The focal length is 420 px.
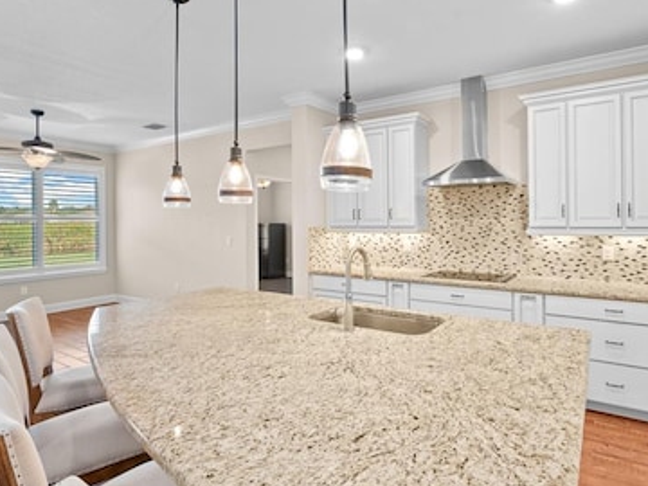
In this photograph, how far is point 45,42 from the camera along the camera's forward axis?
3.13 m

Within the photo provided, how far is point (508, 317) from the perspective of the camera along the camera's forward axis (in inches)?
123

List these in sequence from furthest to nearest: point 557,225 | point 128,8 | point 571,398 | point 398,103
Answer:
point 398,103 → point 557,225 → point 128,8 → point 571,398

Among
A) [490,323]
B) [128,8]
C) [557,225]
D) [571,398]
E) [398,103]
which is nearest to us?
[571,398]

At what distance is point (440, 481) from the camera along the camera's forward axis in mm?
806

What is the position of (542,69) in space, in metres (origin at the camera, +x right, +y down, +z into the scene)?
(1.84, -1.46, 3.30)

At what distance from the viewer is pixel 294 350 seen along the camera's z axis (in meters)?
1.65

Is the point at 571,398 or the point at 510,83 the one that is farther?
the point at 510,83

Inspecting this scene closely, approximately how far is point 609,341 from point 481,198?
60.7 inches

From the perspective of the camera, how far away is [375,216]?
410 centimetres

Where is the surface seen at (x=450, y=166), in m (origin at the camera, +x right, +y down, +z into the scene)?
(1.17, -0.70, 3.71)

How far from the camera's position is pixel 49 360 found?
2.25 m

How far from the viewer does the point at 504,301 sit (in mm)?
3166

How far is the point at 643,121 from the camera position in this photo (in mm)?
2699

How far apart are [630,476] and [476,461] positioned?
2.07 metres

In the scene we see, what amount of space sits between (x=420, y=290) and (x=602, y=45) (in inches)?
92.3

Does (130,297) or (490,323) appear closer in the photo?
(490,323)

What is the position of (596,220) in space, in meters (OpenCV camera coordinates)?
(2.03, -0.17, 2.94)

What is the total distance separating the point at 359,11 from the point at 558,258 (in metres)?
2.49

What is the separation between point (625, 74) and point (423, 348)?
2.94 metres

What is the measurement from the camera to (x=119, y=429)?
5.43ft

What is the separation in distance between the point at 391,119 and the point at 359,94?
1.65ft

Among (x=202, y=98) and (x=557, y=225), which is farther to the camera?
(x=202, y=98)
